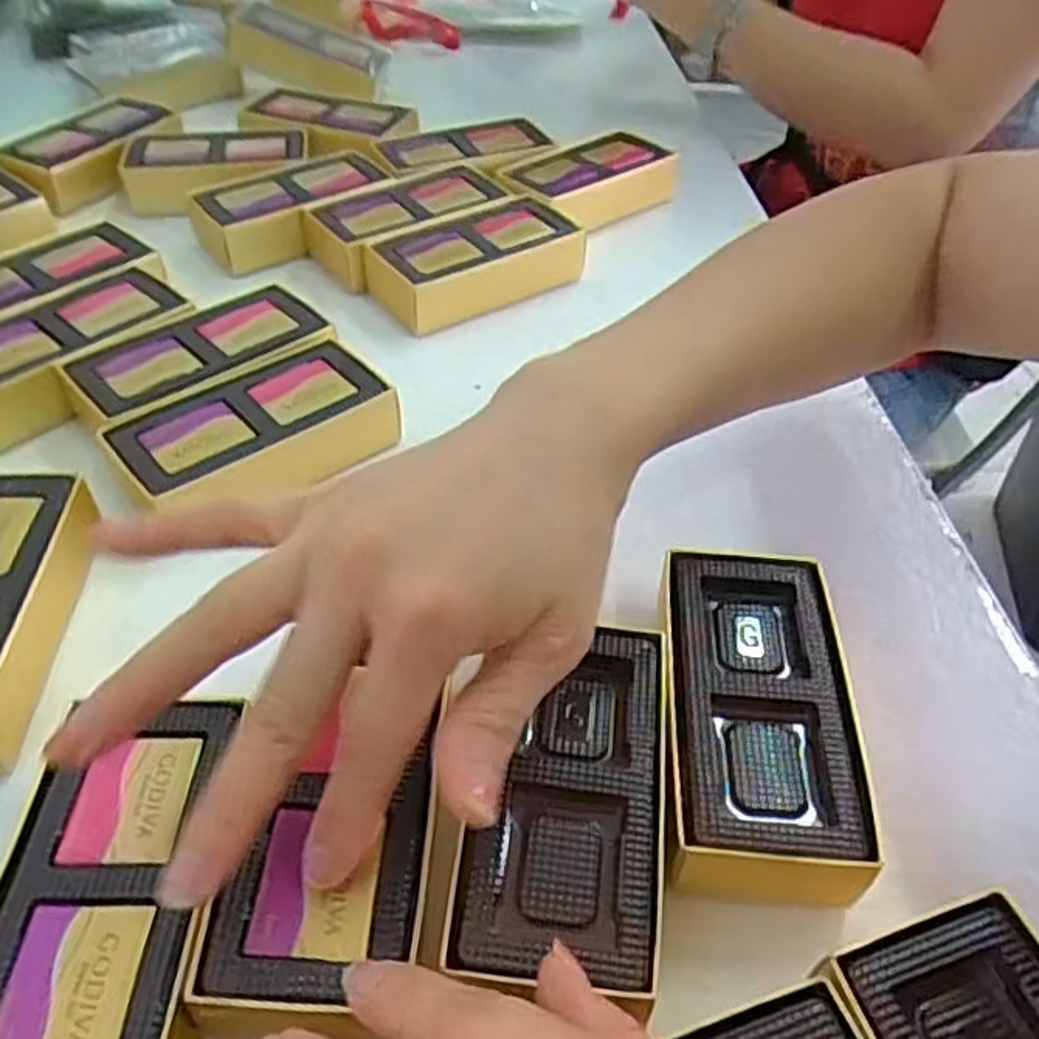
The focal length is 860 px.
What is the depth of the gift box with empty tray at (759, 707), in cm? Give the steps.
Edges: (768, 557), (775, 902)
Physical span ≈ 11.4 cm
Span in the image = sqrt((775 - 768)^2 + (902 - 557)^2) = 345 px
Distance from the camera = focal length * physical span / span in the image = 860 * 11.4 / 345 = 28.4 cm
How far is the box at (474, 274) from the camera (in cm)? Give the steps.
Edges: (375, 300), (580, 228)
Physical span ≈ 12.5 cm
Span in the image = sqrt((580 - 375)^2 + (300 - 228)^2) = 217 px
Distance from the camera = focal length * physical span / span in the image = 860 * 12.5 / 217 = 49.5 cm
